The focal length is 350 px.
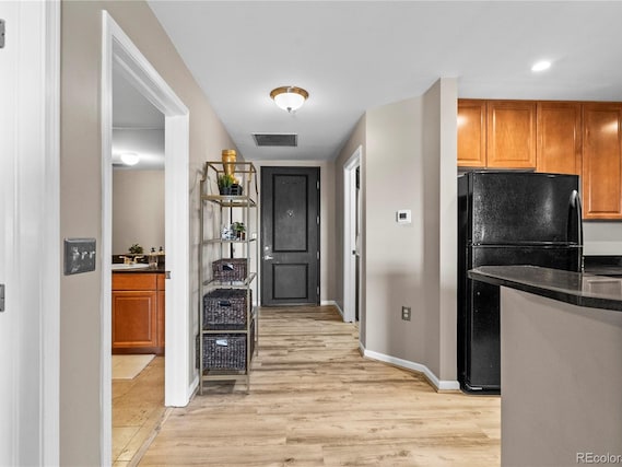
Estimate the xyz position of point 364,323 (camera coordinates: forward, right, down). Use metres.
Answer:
(3.53, 0.53, 0.89)

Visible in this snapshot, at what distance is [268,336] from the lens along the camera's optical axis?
4089 millimetres

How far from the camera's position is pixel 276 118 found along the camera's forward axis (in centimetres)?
367

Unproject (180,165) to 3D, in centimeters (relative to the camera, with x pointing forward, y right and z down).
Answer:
(239, -89, -46)

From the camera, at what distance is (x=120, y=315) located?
3.26m

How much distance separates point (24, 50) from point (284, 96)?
6.61ft

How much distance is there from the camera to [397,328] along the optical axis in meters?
3.28

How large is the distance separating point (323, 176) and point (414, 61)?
11.1ft

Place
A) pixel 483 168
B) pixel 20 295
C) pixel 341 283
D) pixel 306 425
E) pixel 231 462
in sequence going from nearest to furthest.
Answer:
pixel 20 295 → pixel 231 462 → pixel 306 425 → pixel 483 168 → pixel 341 283

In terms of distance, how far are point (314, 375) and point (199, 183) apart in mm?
1847

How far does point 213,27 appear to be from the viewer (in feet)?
6.61

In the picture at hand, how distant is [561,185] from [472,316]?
1160 mm

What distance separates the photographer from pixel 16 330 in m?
0.98

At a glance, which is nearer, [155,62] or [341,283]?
[155,62]

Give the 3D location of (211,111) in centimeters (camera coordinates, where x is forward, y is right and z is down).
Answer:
(326, -93, -114)

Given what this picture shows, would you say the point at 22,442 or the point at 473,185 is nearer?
the point at 22,442

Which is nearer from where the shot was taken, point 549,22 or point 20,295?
point 20,295

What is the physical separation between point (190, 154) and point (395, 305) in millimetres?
2206

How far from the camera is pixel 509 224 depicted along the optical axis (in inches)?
104

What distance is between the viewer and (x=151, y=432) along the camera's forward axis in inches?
81.8

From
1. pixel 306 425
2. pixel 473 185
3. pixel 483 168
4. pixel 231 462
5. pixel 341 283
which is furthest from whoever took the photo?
pixel 341 283

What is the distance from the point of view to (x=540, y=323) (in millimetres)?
1309

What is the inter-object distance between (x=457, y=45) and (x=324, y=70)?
89 centimetres
